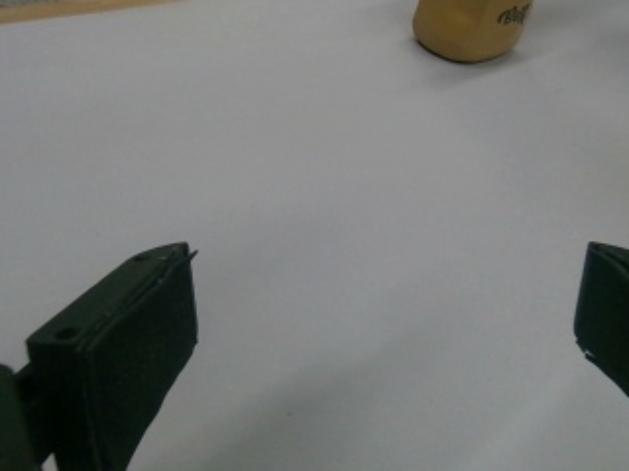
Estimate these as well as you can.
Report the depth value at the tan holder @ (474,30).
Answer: 0.282 m.
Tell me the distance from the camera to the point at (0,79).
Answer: 0.257 m.
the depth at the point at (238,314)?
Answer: 0.156 m.
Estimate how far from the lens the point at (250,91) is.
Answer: 0.262 m.
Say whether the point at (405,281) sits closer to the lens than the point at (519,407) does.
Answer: Nope.
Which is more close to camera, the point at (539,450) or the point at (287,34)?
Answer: The point at (539,450).
